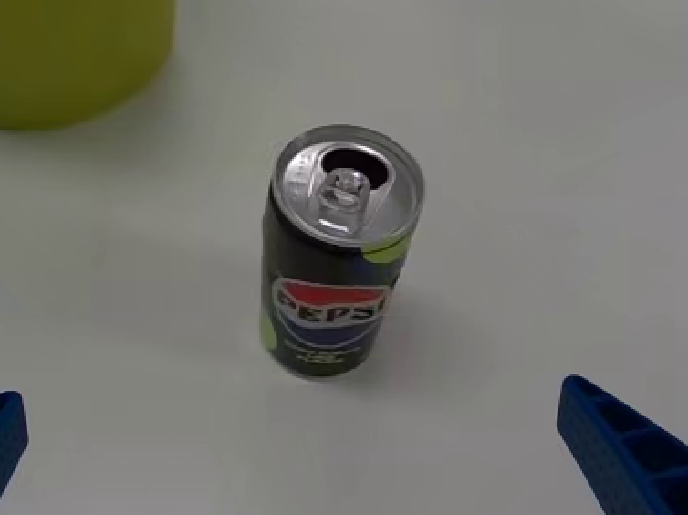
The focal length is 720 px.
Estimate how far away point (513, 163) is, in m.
0.387
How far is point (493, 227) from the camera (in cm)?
36.0
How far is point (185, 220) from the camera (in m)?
0.352
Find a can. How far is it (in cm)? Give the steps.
Location: (340, 256)
Opposite edges: (264, 230), (399, 273)
Apparent span = sqrt((399 - 264)**2 + (273 - 230)**2) = 142 px
Real span ~ 4.9 cm
Distance = focal length * real span / apparent span = 720 * 4.9 / 142 = 24.8 cm
